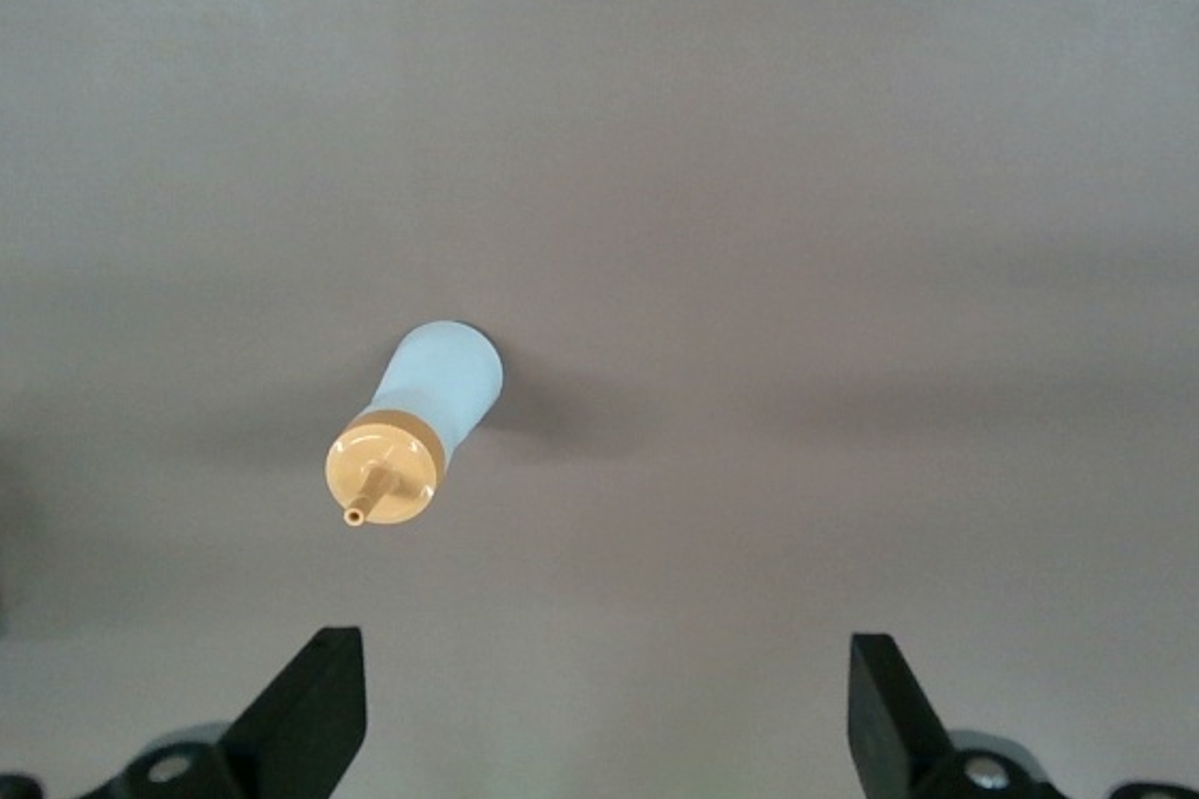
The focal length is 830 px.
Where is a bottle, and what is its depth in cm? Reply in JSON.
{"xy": [441, 383], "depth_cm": 45.4}
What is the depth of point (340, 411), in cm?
55.3
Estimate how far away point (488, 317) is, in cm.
53.4
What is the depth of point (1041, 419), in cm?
56.0
